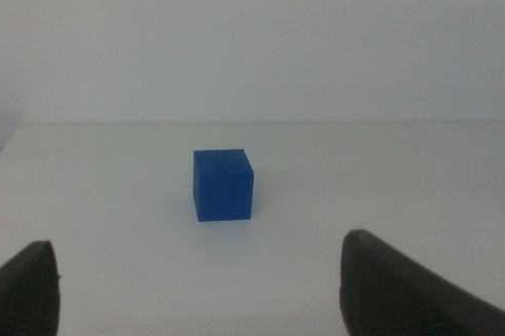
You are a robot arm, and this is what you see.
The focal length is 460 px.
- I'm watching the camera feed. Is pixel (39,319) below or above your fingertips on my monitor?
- below
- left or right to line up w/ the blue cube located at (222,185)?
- right
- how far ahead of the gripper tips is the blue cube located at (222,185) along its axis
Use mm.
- 275 millimeters
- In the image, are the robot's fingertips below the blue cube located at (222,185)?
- yes
